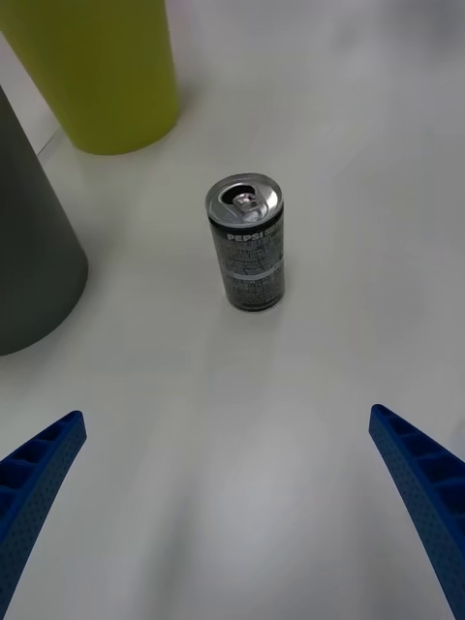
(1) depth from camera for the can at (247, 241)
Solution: Depth: 9.9 inches.
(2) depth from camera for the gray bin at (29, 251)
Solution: Depth: 11.1 inches.
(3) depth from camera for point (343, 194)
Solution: Depth: 15.3 inches.
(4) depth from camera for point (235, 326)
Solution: Depth: 12.6 inches.
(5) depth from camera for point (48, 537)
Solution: Depth: 9.9 inches.
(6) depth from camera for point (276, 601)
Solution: Depth: 8.6 inches.
